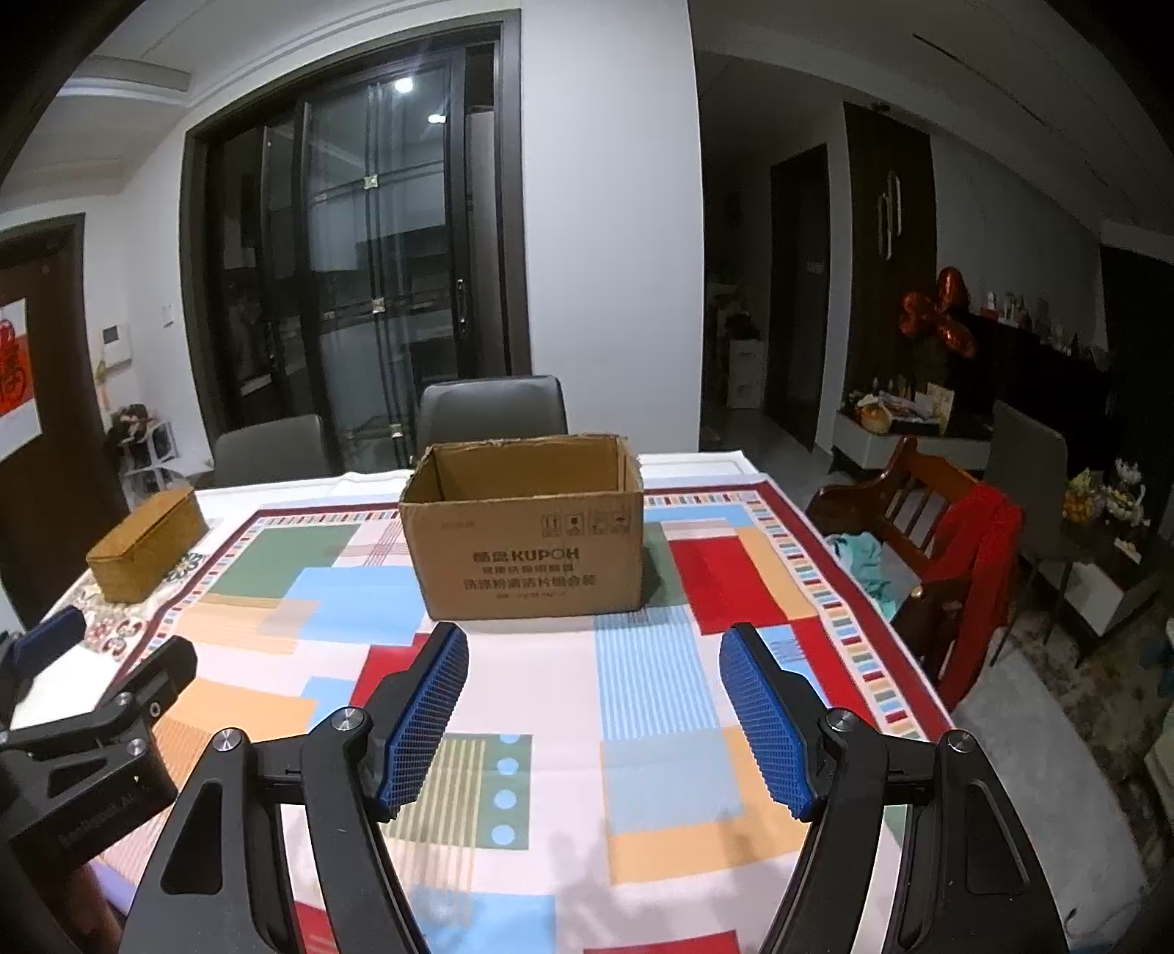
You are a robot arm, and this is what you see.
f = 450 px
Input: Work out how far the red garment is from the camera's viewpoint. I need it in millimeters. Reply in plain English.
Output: In this image, the depth of the red garment is roughly 530 millimeters.
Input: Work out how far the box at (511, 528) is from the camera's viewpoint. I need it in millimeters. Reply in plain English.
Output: In this image, the depth of the box at (511, 528) is roughly 409 millimeters.
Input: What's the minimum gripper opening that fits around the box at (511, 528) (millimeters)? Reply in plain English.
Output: The true width of the box at (511, 528) is 225 millimeters.
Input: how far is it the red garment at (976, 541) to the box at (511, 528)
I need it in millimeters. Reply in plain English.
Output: Straight-line distance, the red garment at (976, 541) to the box at (511, 528): 697 millimeters.
